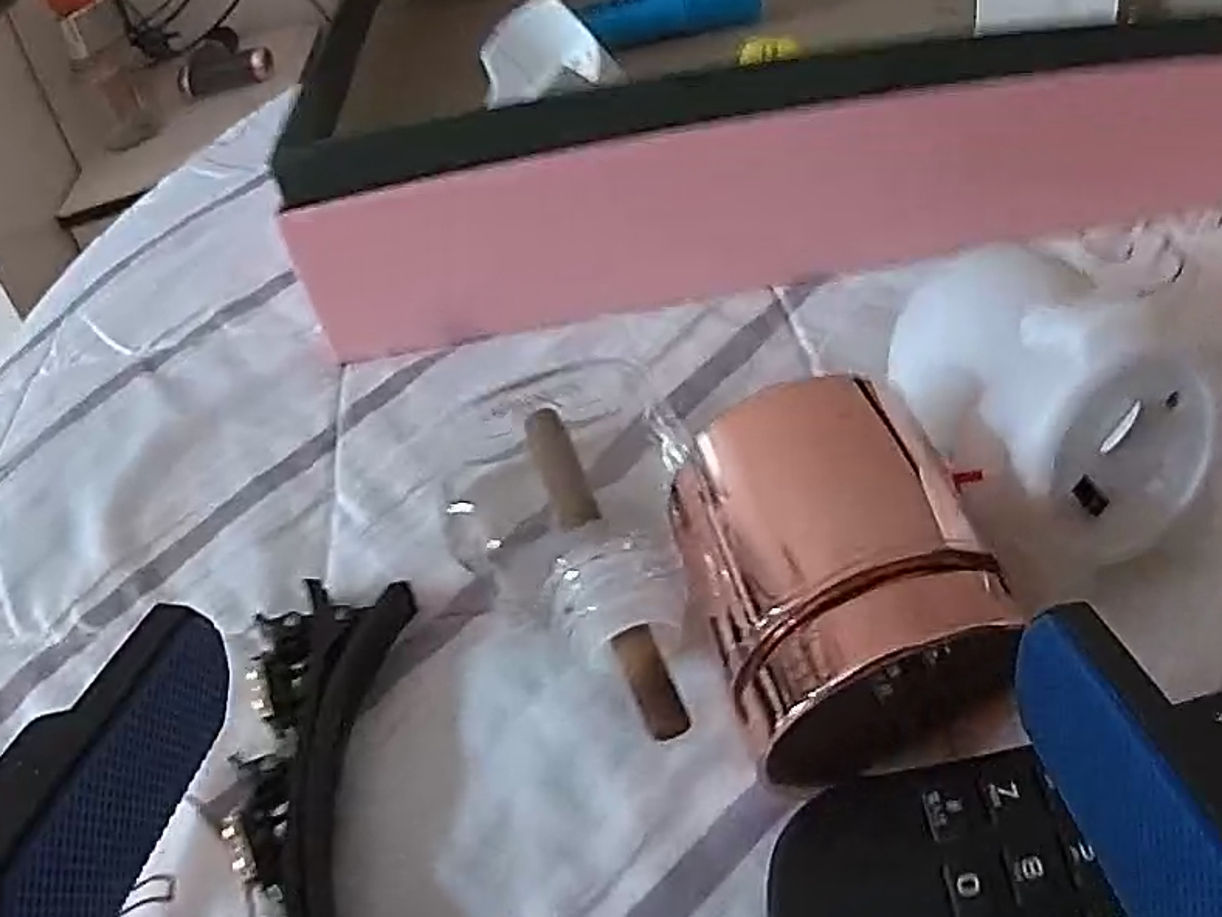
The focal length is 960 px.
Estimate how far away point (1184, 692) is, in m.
0.131
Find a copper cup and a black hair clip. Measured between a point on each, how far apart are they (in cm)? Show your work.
Copper cup: pixel (847, 585), depth ≈ 12.0 cm
Black hair clip: pixel (312, 675), depth ≈ 15.6 cm
Offset in the image plane ≈ 8.8 cm
Depth offset = 15.6 − 12.0 = 3.6 cm
Straight-line distance = √(offset in the image plane² + depth offset²) = √(8.8² + 3.6²) = 9.5 cm
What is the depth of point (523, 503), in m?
0.187
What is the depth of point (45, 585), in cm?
18.6
